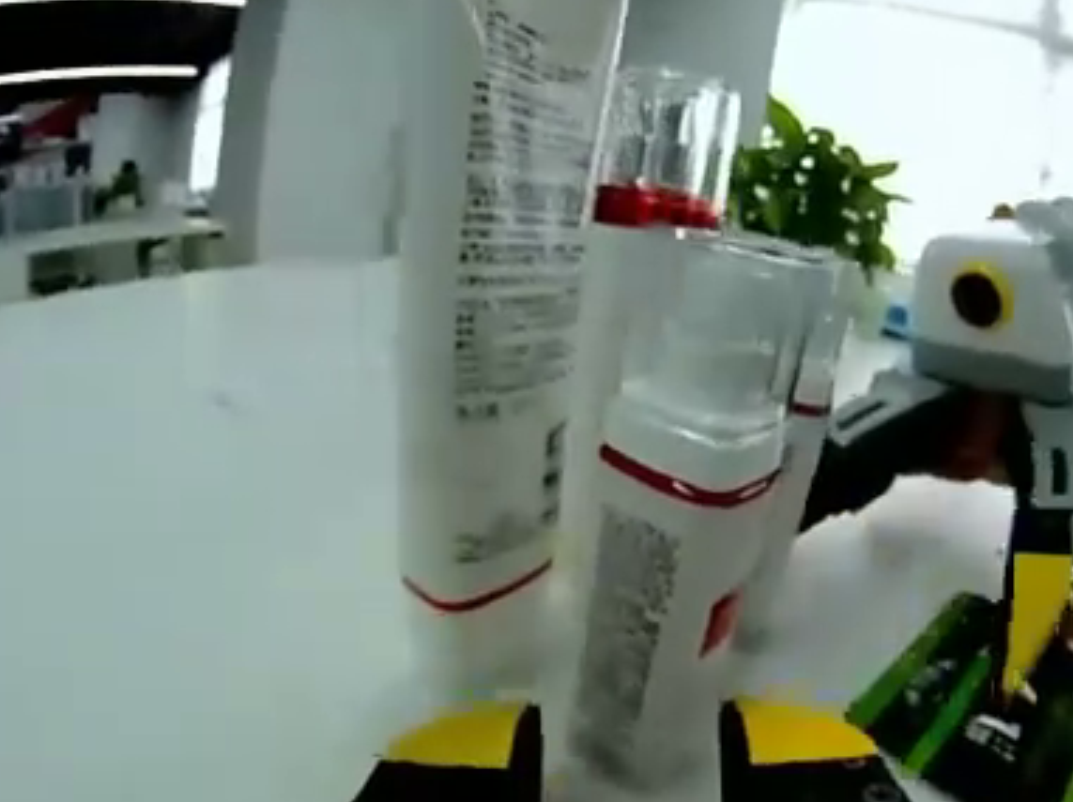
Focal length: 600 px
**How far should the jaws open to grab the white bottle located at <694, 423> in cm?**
3.0

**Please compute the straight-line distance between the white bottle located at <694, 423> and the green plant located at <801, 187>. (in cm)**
92.8

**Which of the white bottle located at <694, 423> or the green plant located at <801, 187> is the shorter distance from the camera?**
white bottle

